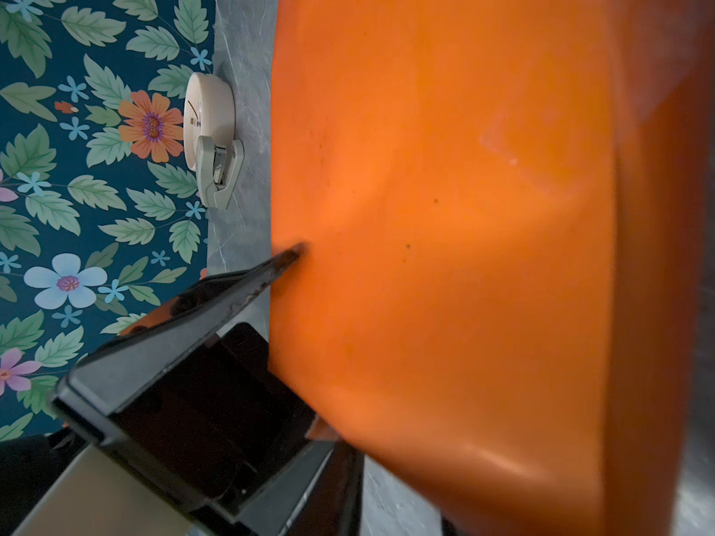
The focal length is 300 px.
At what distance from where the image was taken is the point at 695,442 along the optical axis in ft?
0.268

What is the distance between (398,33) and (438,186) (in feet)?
0.114

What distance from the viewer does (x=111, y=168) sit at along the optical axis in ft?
1.838

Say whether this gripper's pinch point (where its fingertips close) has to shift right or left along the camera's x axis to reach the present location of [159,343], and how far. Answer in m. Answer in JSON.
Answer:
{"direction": "left", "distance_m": 0.080}

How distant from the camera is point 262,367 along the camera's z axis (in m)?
0.172

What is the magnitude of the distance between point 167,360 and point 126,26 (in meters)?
0.639

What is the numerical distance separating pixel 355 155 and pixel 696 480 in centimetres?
13.9

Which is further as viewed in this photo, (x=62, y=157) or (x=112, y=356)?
(x=62, y=157)

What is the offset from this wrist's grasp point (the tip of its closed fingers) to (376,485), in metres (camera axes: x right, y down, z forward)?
(0.002, 0.090, 0.111)

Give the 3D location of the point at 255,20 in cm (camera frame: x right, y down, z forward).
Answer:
(-12.0, -27.8, 37.1)

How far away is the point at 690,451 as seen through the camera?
0.082 meters

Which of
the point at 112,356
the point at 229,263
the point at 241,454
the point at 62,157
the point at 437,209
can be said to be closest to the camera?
the point at 437,209

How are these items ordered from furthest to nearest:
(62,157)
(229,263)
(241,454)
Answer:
(62,157), (229,263), (241,454)

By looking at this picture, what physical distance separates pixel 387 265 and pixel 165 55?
0.678 meters

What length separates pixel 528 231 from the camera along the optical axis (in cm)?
4.6

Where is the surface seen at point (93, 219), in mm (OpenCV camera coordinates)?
(-445, -77, 567)

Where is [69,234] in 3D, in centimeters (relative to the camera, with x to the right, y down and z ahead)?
(-47.2, -5.2, 55.8)

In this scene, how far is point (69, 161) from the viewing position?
0.532m

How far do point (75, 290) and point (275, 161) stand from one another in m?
0.639

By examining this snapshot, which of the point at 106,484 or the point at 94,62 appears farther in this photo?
the point at 94,62

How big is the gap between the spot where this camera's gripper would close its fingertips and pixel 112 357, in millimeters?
98

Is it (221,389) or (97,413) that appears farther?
(221,389)

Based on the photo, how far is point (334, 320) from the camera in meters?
0.094

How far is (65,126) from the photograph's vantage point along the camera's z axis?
0.519 meters

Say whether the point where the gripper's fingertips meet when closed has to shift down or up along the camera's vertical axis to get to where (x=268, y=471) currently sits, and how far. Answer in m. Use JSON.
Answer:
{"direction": "down", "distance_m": 0.031}

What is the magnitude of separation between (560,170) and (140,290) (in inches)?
29.12

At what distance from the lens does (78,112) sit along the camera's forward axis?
0.522 meters
